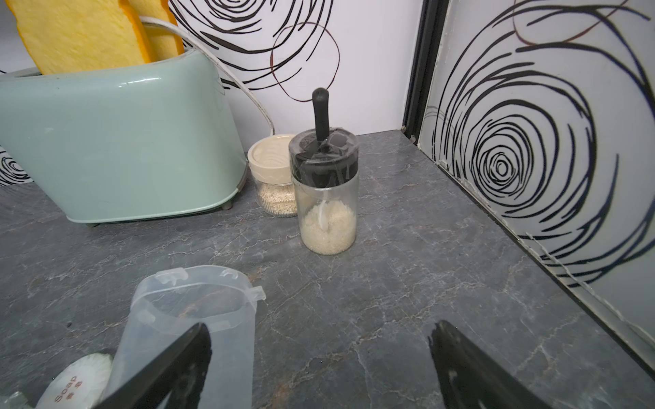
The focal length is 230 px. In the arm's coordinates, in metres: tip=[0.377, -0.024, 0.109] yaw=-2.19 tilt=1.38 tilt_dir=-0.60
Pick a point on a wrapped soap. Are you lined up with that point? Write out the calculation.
Wrapped soap: pixel (75, 382)
Going straight down, the gripper lands at: (332, 408)
Error right in the image ≈ -0.185 m
Error up in the image ≈ 0.012 m
Image right, in the arm's axes = (cos(yaw), sin(yaw)) = (cos(-2.19), sin(-2.19)) = (-0.580, -0.814)
Image up, in the arm's axes = (-sin(yaw), cos(yaw)) = (0.814, -0.580)
Move = error right × image right + error up × image up = -0.185 × (-0.580, -0.814) + 0.012 × (0.814, -0.580) = (0.117, 0.144) m
Goal = tip + move = (0.377, -0.024) + (0.117, 0.144) = (0.494, 0.120) m
Distance to move = √(0.117² + 0.144²) = 0.186 m
Lined up (within 0.02 m)? 0.186 ≥ 0.02, so no
